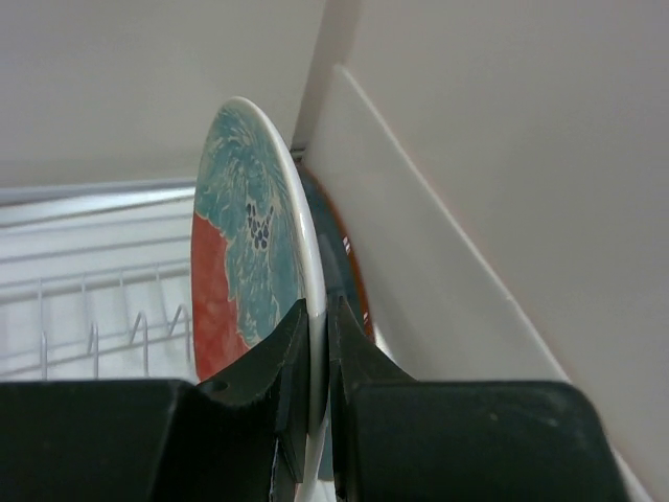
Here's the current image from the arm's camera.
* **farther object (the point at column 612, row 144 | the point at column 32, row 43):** point at column 32, row 43
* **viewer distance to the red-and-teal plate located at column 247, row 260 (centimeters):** 21
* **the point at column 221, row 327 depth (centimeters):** 25
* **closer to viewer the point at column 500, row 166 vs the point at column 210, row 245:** point at column 210, row 245
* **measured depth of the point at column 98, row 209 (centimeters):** 43
